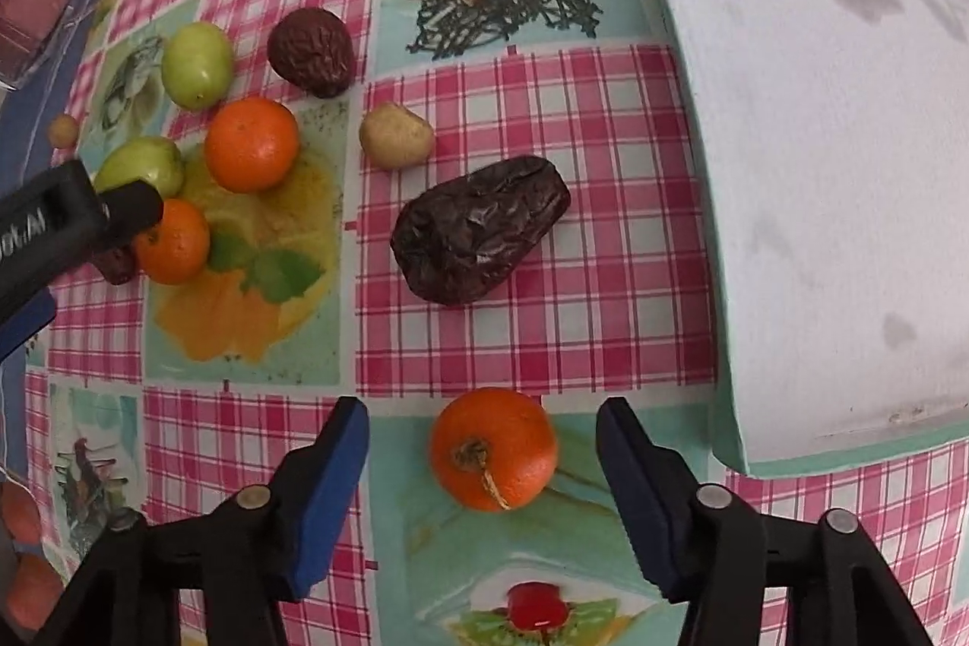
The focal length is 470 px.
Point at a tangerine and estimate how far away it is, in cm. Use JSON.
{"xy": [495, 438], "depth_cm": 11.5}
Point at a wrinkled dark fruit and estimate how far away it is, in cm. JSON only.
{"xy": [461, 239], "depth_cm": 12.2}
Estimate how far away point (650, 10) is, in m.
0.153
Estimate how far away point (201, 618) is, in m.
0.148
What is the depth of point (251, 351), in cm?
16.6
